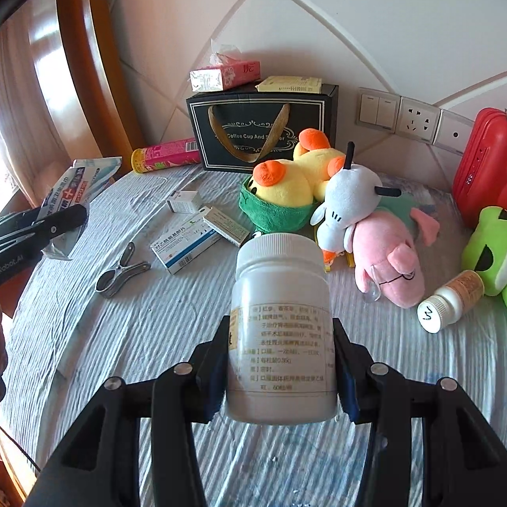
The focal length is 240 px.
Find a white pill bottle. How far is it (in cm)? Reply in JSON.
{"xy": [282, 379], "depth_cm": 7.5}
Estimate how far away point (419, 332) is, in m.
0.27
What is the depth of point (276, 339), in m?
0.08
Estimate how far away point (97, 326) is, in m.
0.29
